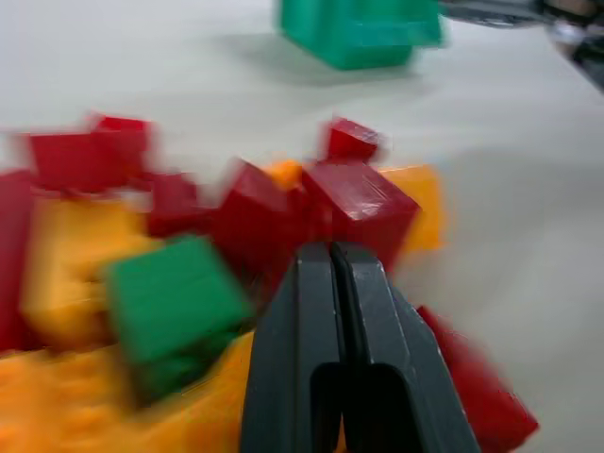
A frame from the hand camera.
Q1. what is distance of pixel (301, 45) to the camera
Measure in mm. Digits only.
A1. 364

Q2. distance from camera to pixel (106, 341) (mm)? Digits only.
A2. 112

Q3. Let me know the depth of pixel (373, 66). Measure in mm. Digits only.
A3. 357

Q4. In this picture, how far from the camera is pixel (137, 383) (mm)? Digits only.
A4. 97

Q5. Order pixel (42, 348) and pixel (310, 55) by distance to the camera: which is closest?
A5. pixel (42, 348)

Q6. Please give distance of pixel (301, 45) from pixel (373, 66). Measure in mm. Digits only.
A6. 73

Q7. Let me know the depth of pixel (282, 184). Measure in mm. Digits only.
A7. 142

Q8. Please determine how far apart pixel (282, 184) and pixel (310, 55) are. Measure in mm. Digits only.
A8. 293

